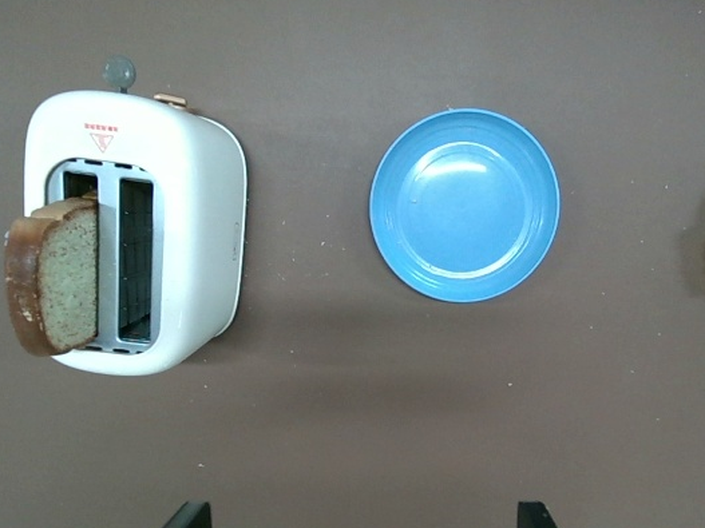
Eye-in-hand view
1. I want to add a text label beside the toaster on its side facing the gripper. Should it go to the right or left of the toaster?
Right
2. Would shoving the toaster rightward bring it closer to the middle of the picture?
Yes
